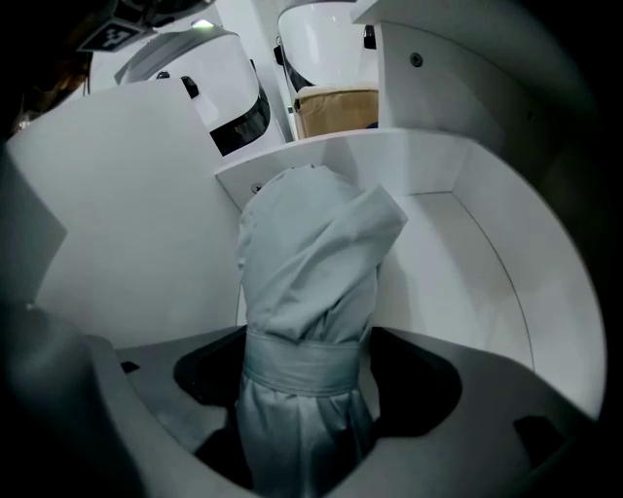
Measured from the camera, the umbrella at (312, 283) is 0.08 m away.
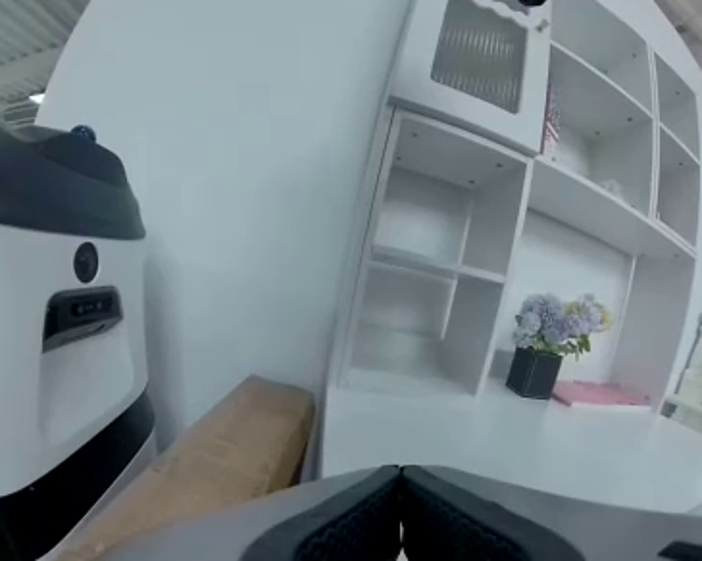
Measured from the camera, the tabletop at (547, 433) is 0.39 m away.
